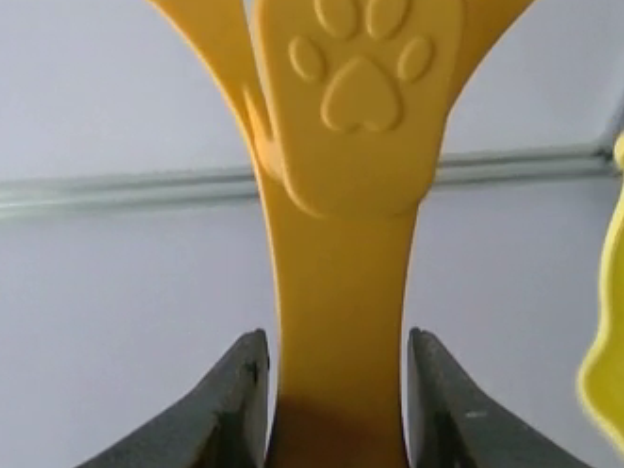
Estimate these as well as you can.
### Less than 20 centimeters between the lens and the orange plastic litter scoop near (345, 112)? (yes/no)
yes

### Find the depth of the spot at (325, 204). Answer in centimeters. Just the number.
9.7

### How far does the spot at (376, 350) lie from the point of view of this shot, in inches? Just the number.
4.2

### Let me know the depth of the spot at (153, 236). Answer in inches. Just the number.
30.2

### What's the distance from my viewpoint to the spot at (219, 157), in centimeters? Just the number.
77.6

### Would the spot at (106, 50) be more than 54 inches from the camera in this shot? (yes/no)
no

